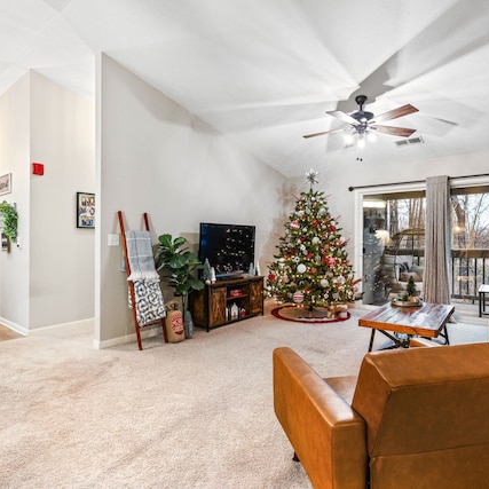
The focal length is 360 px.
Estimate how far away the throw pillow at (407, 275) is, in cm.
574.2
